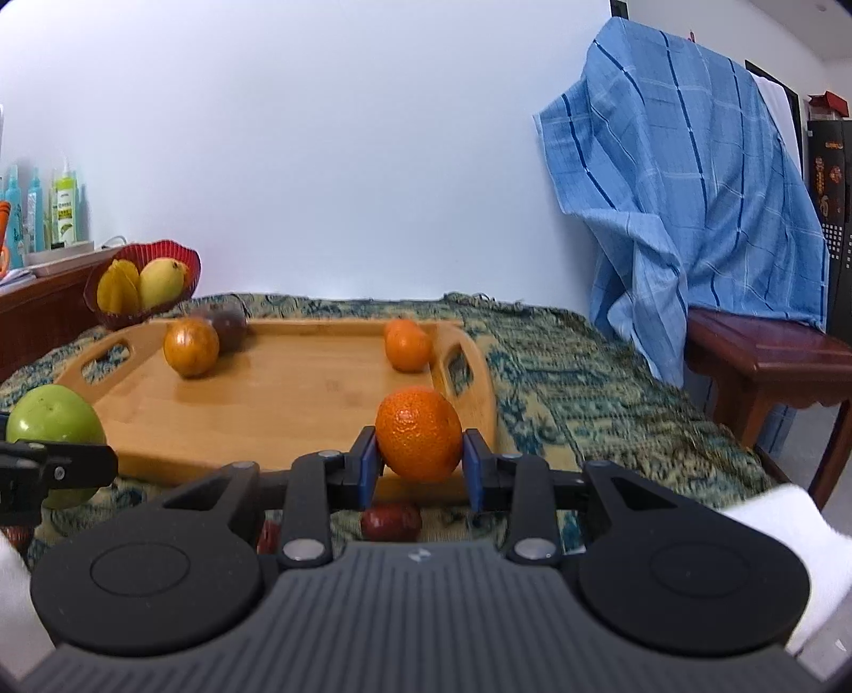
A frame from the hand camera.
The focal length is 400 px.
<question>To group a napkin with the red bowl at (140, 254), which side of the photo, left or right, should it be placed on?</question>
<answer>left</answer>
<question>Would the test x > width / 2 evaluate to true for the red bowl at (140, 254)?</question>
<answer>no</answer>
